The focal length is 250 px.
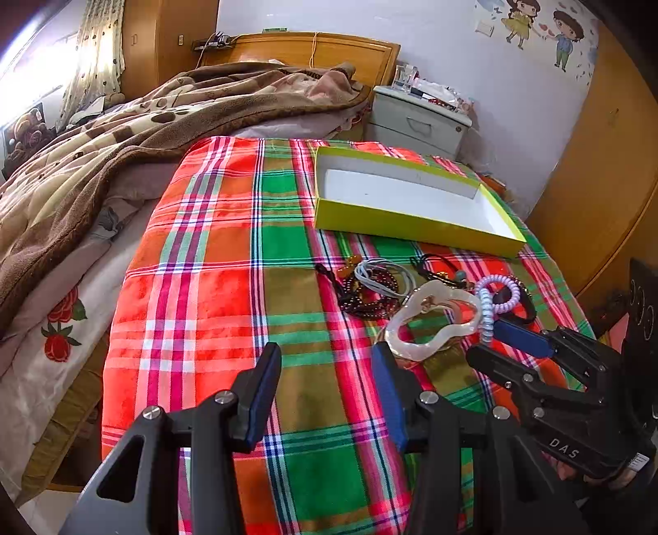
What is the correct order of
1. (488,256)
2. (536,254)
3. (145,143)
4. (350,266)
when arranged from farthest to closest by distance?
(145,143), (536,254), (488,256), (350,266)

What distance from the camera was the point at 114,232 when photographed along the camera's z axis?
319 mm

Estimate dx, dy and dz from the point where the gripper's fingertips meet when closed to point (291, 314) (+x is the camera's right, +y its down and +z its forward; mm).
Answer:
(-24, -12, 50)

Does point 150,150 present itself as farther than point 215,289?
Yes

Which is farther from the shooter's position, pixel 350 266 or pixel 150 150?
pixel 150 150

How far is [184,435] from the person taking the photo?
64mm

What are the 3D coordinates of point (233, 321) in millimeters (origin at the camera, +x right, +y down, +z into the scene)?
(-64, 27, 168)

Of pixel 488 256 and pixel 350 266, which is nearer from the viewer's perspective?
pixel 350 266

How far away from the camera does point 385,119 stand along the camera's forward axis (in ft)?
2.735

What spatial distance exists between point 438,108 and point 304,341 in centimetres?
99.1

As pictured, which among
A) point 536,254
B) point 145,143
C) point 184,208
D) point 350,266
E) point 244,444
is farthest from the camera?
point 145,143

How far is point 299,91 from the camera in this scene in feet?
2.770

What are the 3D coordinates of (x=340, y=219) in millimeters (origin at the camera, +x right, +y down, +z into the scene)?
(15, -61, 237)

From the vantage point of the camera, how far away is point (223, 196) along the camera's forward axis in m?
0.259

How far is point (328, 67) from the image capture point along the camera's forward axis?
1.017 m

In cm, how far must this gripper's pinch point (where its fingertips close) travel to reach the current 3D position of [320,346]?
4.0

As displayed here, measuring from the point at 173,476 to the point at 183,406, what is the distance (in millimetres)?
85

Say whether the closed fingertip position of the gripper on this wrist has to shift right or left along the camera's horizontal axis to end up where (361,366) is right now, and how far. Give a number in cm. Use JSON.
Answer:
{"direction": "right", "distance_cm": 2.5}

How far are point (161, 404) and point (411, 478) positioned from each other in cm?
16.3

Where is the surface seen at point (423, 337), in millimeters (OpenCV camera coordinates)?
(77, 43, 185)

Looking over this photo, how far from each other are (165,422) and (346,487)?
107 millimetres

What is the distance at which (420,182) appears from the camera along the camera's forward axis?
351mm

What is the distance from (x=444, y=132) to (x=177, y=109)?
3.170 ft

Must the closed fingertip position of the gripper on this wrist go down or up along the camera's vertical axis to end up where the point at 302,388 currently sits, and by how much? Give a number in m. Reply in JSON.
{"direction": "down", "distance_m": 0.031}

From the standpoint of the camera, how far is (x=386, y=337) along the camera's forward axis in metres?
0.150

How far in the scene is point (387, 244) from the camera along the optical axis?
24.8cm

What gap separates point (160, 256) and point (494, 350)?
27.1cm
